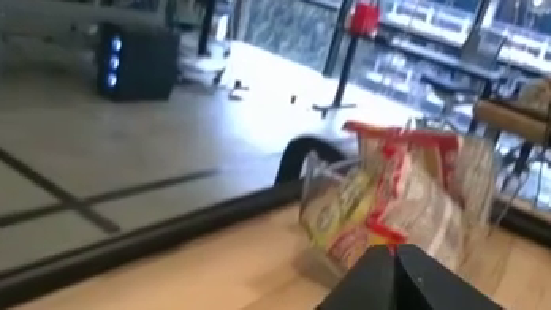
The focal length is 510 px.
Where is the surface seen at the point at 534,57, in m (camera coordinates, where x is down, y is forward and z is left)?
(-0.857, 4.236, -2.256)

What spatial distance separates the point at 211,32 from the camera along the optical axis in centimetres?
503.8

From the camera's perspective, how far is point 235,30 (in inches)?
214.09

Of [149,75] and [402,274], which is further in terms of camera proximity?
[149,75]

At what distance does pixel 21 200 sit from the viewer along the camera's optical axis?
221.4cm

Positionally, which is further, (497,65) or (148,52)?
(497,65)

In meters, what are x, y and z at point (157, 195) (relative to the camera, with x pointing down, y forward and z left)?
(0.194, 2.521, 0.545)

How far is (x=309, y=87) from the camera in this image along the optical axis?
5.060m

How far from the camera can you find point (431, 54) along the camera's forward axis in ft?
15.153

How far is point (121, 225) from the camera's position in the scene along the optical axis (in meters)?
2.181

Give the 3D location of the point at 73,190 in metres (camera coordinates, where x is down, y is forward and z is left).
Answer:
(0.160, 2.381, 0.868)

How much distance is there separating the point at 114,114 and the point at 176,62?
2.281 feet

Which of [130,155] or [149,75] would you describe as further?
[149,75]

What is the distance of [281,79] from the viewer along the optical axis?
16.954ft

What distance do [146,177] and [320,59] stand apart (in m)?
2.881

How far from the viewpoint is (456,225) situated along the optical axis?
1.464 feet

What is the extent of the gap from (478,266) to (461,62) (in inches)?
169.65

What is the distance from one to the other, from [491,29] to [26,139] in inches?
145.46

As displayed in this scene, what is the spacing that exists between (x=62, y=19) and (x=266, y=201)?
3362 mm

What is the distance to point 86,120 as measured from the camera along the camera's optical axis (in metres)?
3.236

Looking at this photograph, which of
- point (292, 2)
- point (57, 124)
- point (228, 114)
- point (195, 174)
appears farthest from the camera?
point (292, 2)

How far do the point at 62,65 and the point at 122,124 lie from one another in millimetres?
1229

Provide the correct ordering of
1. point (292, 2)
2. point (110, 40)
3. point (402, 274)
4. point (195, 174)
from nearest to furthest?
point (402, 274)
point (195, 174)
point (110, 40)
point (292, 2)
